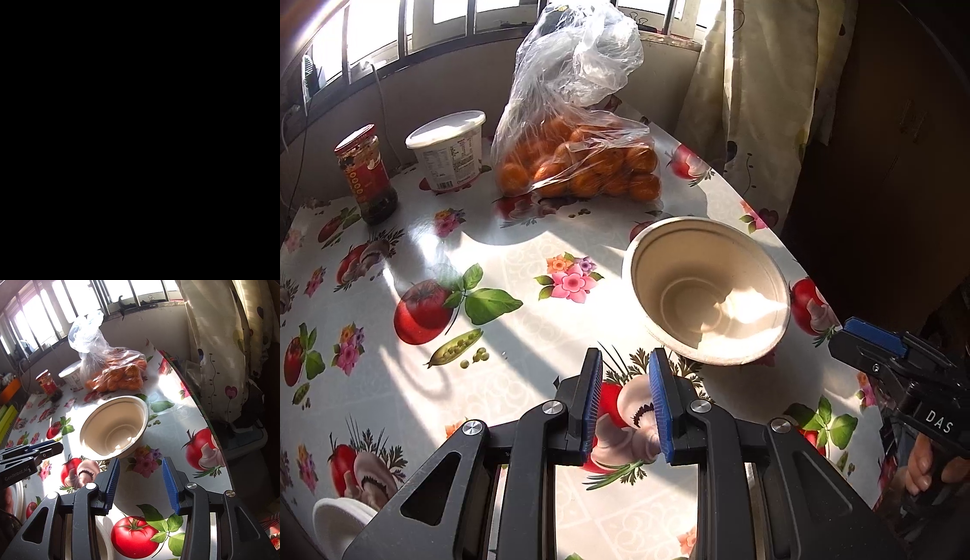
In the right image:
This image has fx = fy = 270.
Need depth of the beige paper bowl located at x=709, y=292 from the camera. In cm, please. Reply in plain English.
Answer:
The distance between the lens and the beige paper bowl located at x=709, y=292 is 23.0cm.
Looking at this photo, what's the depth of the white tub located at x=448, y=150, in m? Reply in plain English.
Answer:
The distance between the lens and the white tub located at x=448, y=150 is 0.242m.
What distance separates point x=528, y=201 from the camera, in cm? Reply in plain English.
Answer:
From the viewpoint of this photo, point x=528, y=201 is 29.0cm away.
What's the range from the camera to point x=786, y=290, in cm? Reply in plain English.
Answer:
Measured from the camera, point x=786, y=290 is 18.1cm away.
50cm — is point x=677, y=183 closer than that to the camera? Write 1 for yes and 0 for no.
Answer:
1
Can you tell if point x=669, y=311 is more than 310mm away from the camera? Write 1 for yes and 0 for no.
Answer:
0
